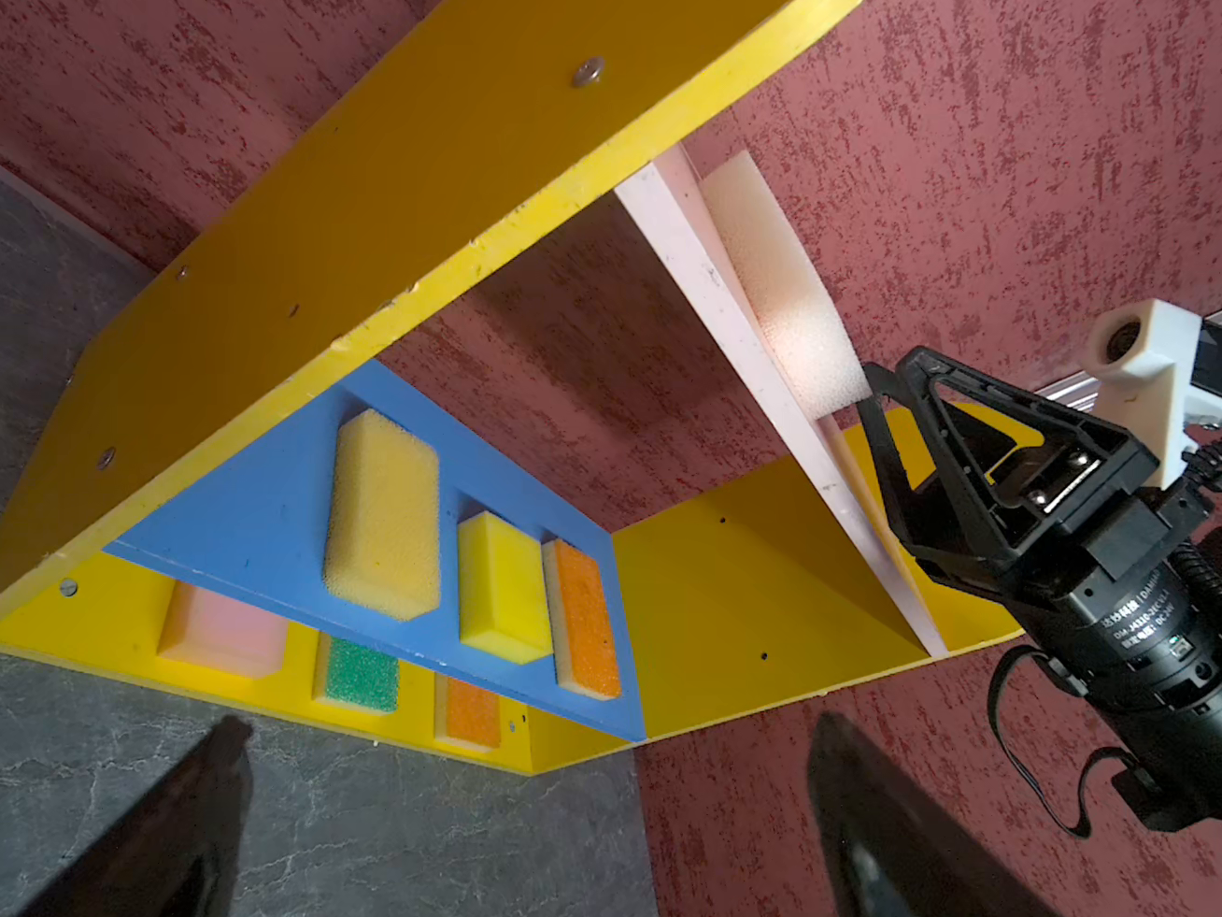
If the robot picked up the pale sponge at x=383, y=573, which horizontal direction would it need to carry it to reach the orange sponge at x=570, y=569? Right
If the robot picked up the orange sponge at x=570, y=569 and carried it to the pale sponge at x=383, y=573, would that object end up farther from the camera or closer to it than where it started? Closer
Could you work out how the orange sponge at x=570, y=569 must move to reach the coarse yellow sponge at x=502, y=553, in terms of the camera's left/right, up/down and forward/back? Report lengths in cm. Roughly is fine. Left by 6 centimetres / up by 4 centimetres / back by 10 centimetres
